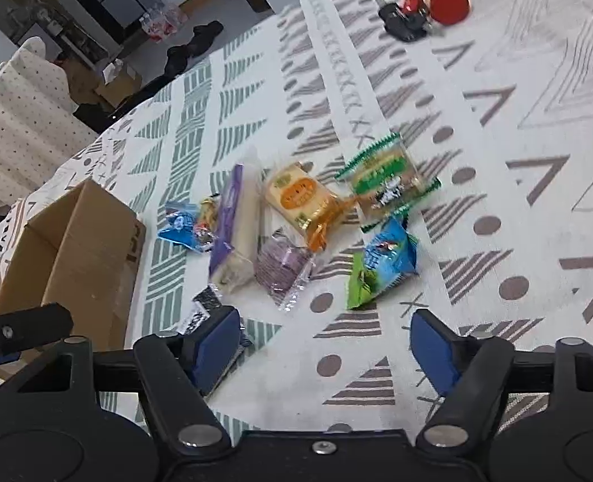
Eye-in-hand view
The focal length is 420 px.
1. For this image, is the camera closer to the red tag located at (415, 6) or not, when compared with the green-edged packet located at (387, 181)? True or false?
False
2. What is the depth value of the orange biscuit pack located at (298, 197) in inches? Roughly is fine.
13
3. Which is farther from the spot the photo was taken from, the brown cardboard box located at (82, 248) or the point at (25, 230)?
point at (25, 230)
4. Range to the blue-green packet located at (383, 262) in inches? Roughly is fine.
10
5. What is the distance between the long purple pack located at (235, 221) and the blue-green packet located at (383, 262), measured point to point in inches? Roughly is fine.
5
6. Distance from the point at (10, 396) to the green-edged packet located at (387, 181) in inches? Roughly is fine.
11
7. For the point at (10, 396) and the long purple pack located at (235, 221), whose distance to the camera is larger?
long purple pack located at (235, 221)
